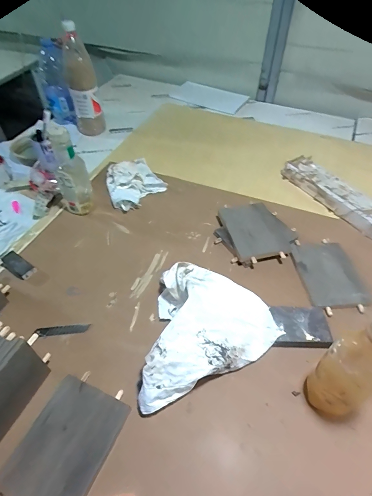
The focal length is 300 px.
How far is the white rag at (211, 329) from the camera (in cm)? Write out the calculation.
Edges: (174, 263), (174, 401)
True size ≈ 23.6 cm
Size in the image = 401 − 263 = 138 px
Distance = focal length × true size / size in the image = 300 × 23.6 / 138 = 51.3 cm
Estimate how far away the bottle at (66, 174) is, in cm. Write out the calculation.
Edges: (52, 121), (82, 215)
True size ≈ 21.9 cm
Size in the image = √((82 − 52)² + (215 − 121)²) = 99 px
Distance = focal length × true size / size in the image = 300 × 21.9 / 99 = 66.4 cm
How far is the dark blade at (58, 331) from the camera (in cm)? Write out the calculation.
Edges: (34, 332), (89, 327)
True size ≈ 9.9 cm
Size in the image = √((89 − 34)² + (332 − 327)²) = 55 px
Distance = focal length × true size / size in the image = 300 × 9.9 / 55 = 54.0 cm
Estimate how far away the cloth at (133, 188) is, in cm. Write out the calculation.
Edges: (112, 204), (167, 184)
True size ≈ 15.5 cm
Size in the image = √((167 − 112)² + (204 − 184)²) = 59 px
Distance = focal length × true size / size in the image = 300 × 15.5 / 59 = 78.8 cm
